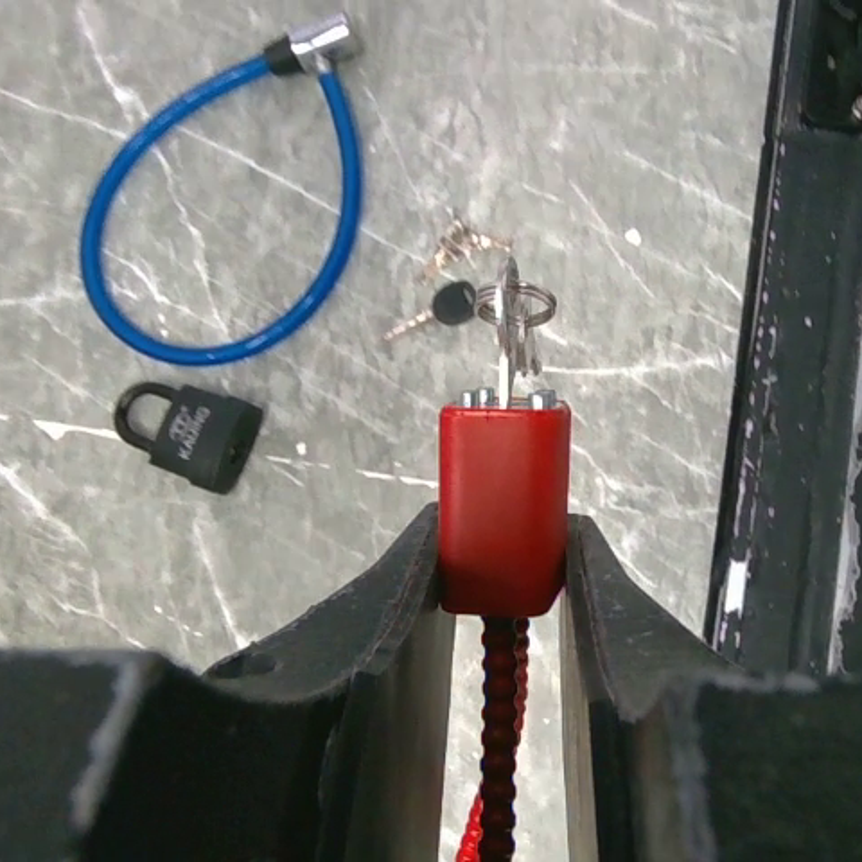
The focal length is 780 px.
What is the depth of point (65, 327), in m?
0.500
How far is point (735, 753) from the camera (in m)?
0.036
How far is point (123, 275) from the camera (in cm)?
50.5
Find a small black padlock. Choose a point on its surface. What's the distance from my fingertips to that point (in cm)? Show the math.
Where the fingertips would meet: pixel (515, 527), depth ≈ 14.9 cm
Small black padlock: pixel (198, 448), depth ≈ 45.2 cm
Ahead = object depth − fingertip depth = 45.2 − 14.9 = 30.3 cm
Right of the fingertips ≈ -19.8 cm
Down from the fingertips ≈ -1.0 cm
Straight-line distance = √(ahead² + right² + down²) = √(30.3² + (-19.8)² + (-1.0)²) = 36.2 cm
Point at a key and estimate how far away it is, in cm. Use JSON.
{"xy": [451, 309], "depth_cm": 48.4}
